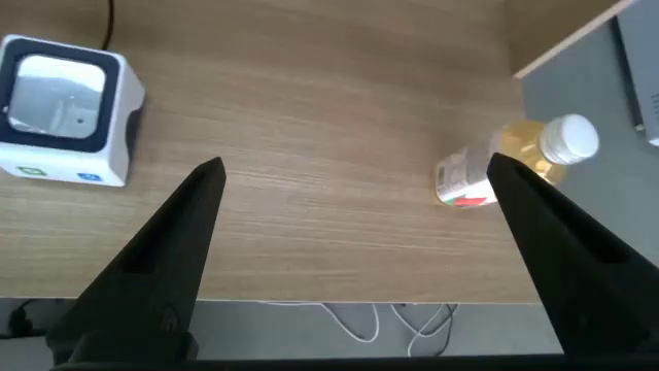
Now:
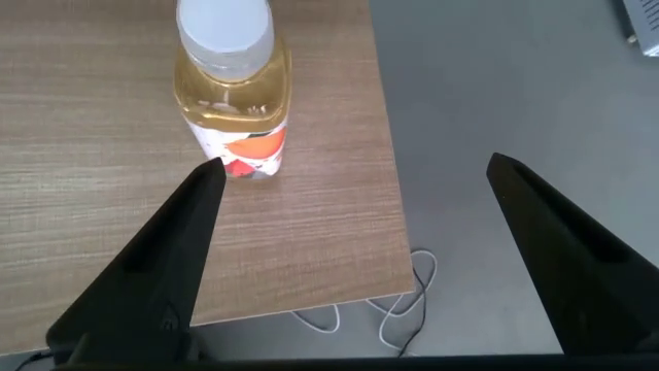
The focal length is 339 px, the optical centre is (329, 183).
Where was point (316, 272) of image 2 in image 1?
[485, 280]
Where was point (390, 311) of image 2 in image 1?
[420, 331]
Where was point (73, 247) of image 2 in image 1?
[343, 238]
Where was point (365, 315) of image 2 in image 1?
[398, 332]
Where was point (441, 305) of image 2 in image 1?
[463, 332]
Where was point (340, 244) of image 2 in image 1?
[500, 263]
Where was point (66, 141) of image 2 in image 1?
[336, 162]
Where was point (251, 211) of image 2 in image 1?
[448, 230]
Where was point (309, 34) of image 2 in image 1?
[482, 108]
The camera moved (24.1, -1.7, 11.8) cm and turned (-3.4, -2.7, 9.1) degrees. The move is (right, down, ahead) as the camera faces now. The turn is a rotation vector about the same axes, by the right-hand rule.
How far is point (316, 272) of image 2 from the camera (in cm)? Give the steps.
In image 1: (485, 280)
Lens distortion: small
Corrected for the turn = (485, 280) rotated by (3.4, 2.7, -9.1) degrees = (515, 233)
Disparity in x = 515 - 316 = 199 px
Pixels from centre = 515 - 329 = 186 px
Depth = (focal length * move right - pixels from centre * move ahead) / disparity = (339 * 24.1 - 186 * 11.8) / 199 = (8169.9 - 2194.8) / 199 = 5975.1 / 199 = 30.0 cm
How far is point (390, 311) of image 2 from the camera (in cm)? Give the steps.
In image 1: (420, 331)
Lens distortion: small
Corrected for the turn = (420, 331) rotated by (3.4, 2.7, -9.1) degrees = (456, 293)
Disparity in x = 456 - 390 = 66 px
Pixels from centre = 456 - 329 = 127 px
Depth = (focal length * move right - pixels from centre * move ahead) / disparity = (339 * 24.1 - 127 * 11.8) / 66 = (8169.9 - 1498.6) / 66 = 6671.3 / 66 = 101.1 cm
